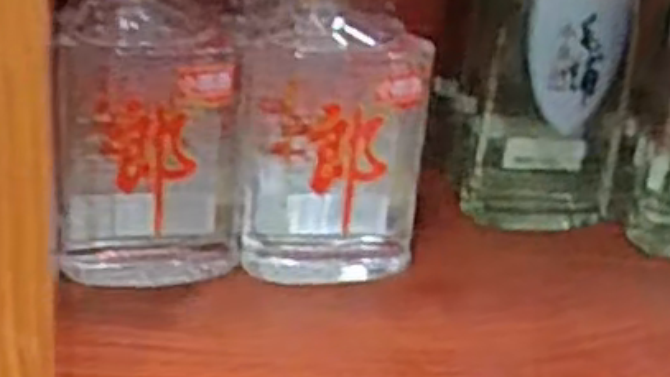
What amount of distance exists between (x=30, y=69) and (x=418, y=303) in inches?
7.84

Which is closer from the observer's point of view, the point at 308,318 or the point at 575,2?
the point at 308,318

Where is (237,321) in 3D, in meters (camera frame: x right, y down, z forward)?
(-0.034, 0.047, 0.359)

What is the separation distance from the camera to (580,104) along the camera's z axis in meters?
0.439

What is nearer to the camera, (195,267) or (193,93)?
(193,93)

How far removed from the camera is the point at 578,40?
0.428m

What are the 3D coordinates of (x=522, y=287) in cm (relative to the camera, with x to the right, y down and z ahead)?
(7.3, 3.9, 40.6)

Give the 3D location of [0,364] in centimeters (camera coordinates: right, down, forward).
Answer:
(-8.4, 4.4, 25.0)

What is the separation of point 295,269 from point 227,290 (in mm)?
27

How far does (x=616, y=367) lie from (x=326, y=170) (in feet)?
0.395

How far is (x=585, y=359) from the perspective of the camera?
1.171 feet

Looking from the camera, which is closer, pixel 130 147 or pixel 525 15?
pixel 130 147

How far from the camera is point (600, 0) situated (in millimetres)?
426

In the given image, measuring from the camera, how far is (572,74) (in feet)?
1.420

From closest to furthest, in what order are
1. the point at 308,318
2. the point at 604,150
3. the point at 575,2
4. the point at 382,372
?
the point at 382,372
the point at 308,318
the point at 575,2
the point at 604,150

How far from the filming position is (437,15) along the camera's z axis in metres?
0.516

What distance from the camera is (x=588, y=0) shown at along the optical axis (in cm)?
42.3

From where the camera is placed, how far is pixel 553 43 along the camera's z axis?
42.7cm

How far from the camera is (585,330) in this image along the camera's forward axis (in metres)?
0.377

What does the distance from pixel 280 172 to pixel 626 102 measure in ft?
0.520

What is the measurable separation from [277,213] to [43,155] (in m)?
0.180

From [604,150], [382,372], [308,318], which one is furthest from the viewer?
[604,150]

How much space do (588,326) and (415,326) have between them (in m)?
0.065
